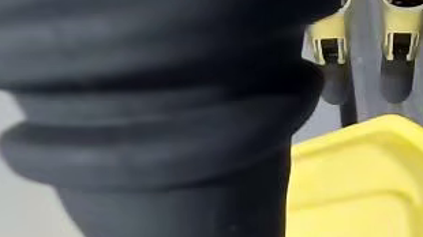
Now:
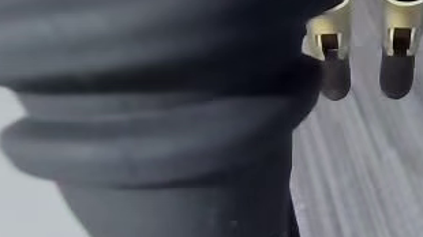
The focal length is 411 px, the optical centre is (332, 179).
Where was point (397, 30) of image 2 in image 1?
on the gripper
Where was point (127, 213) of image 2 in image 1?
on the gripper
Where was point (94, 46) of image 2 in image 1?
on the gripper
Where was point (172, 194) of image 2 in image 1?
on the gripper
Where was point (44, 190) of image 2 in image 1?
out of view
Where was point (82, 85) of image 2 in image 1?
on the gripper
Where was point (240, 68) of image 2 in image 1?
on the gripper
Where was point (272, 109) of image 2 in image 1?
on the gripper
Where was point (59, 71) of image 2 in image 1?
on the gripper
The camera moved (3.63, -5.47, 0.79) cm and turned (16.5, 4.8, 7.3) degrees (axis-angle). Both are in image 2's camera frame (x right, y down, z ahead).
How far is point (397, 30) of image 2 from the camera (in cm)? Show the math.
Match in image 1: it moves with the camera, so can't triangulate
Depth: about 15.6 cm
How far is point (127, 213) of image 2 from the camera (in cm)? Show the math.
Match in image 1: it moves with the camera, so can't triangulate
Depth: about 4.9 cm
